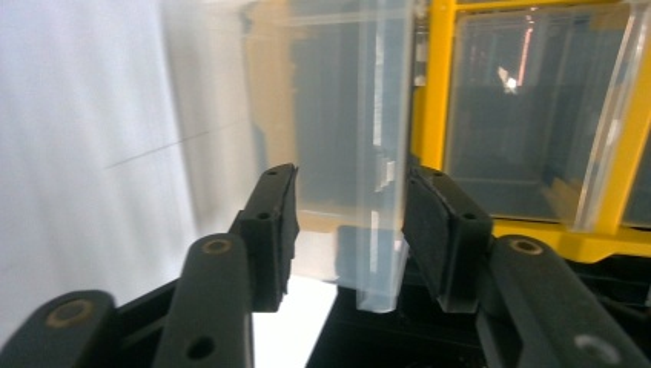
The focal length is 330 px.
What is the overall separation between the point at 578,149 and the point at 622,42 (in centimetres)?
6.1

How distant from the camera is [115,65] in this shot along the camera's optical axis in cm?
12.3

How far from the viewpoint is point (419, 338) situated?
1202mm

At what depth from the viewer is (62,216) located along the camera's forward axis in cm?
10.9

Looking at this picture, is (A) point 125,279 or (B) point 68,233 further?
(A) point 125,279

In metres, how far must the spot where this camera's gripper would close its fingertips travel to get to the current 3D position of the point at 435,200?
0.033

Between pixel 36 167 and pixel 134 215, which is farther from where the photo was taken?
pixel 134 215

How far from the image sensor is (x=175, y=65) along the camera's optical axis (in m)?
0.152

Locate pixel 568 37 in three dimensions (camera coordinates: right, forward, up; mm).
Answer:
(155, 211, 93)

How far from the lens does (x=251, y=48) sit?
201mm

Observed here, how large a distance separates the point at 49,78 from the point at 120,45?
3.1 cm

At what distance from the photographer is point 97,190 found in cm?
12.0

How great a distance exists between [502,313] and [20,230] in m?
0.130

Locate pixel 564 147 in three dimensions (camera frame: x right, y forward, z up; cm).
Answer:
(16.0, 22.1, 2.4)

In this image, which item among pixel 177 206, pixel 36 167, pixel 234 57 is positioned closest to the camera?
pixel 36 167

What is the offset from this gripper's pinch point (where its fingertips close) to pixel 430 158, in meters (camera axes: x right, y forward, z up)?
(0.054, 0.087, 0.022)

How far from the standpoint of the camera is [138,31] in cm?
13.2

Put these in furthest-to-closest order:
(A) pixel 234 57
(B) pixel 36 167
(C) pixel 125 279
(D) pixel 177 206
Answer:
(A) pixel 234 57, (D) pixel 177 206, (C) pixel 125 279, (B) pixel 36 167

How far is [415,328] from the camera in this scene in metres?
1.231

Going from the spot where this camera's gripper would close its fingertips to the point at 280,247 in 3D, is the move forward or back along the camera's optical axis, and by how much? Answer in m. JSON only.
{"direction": "back", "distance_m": 0.030}

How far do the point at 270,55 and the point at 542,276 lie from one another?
0.184 metres

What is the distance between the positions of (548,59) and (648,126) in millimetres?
79

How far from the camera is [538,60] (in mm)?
221

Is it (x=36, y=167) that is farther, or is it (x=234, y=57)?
(x=234, y=57)

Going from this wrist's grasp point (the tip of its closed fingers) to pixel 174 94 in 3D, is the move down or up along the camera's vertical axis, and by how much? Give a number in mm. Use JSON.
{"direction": "up", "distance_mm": 48}

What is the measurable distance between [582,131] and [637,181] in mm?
38

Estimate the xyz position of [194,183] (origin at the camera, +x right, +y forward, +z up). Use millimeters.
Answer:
(-67, 171, 0)
